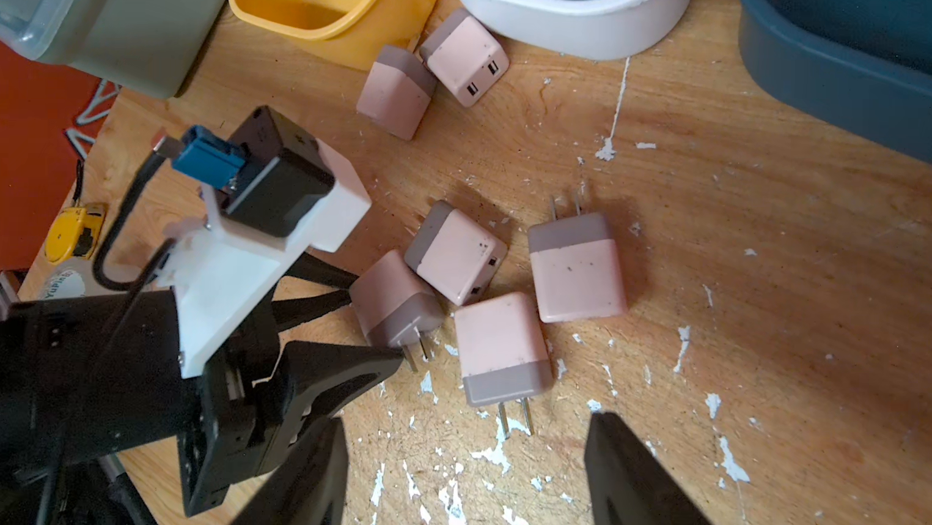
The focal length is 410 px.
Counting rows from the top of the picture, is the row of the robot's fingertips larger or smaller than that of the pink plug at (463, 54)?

Larger.

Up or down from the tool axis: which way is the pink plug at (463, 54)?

Up.

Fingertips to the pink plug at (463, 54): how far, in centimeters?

21.4 cm.

